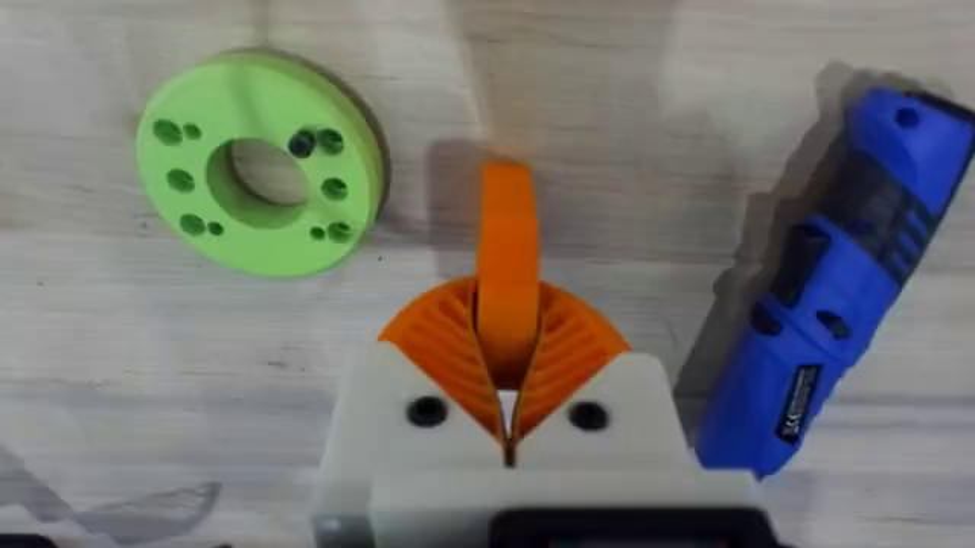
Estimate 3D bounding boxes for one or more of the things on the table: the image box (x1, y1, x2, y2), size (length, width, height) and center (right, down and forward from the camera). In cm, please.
1. green plastic ring: [137, 53, 385, 277]; [8.6, 8.5, 2.6]; [-8.4, -4.0, 21.5] cm

